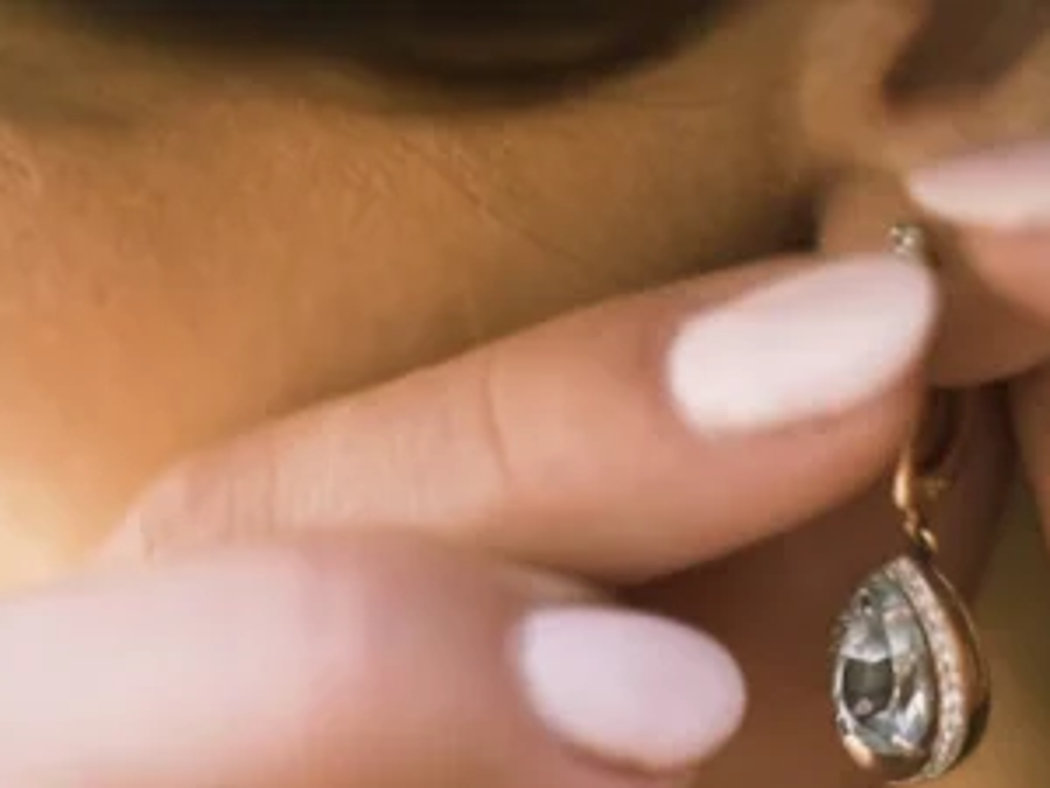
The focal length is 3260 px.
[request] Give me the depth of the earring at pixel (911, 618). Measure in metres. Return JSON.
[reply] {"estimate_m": 0.16}
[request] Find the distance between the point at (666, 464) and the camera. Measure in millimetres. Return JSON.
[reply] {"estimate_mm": 161}
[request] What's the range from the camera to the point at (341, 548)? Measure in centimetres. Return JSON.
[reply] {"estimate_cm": 16}
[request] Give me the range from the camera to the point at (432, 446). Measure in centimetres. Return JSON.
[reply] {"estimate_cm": 17}
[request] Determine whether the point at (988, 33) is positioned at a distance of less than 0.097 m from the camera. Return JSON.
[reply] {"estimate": false}
